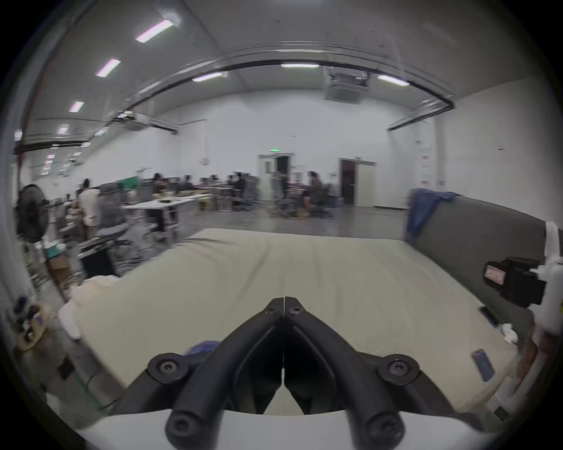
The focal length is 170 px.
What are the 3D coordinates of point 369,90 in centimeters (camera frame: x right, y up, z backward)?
(201.6, 312.7, -267.1)

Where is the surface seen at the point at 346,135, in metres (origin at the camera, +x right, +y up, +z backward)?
(2.814, 3.921, -6.257)

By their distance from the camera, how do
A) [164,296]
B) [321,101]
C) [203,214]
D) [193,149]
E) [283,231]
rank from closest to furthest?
[164,296] < [283,231] < [203,214] < [321,101] < [193,149]

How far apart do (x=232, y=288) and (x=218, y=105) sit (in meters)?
8.788

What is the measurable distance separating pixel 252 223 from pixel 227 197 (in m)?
1.879

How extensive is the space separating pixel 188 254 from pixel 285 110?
7.443 meters

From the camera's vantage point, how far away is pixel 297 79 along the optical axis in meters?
5.018

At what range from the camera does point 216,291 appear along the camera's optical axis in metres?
0.708

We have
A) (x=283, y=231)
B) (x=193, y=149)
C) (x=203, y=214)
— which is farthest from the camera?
(x=193, y=149)

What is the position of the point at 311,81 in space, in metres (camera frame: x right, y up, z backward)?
(1.229, 5.892, -5.098)

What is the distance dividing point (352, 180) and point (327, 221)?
3591mm

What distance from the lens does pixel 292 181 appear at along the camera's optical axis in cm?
705.7

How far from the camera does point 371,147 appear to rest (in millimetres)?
6233

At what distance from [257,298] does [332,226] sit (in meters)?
3.476

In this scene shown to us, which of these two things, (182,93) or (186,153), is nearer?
(182,93)

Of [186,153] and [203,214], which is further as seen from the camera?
[186,153]

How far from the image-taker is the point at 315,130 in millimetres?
6362

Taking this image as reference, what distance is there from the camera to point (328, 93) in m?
3.143

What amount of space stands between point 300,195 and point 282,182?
64.3 centimetres

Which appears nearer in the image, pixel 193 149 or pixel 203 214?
pixel 203 214

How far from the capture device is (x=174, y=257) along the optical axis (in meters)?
0.986

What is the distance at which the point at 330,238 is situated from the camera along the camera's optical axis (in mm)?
1495

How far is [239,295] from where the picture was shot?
27.51 inches
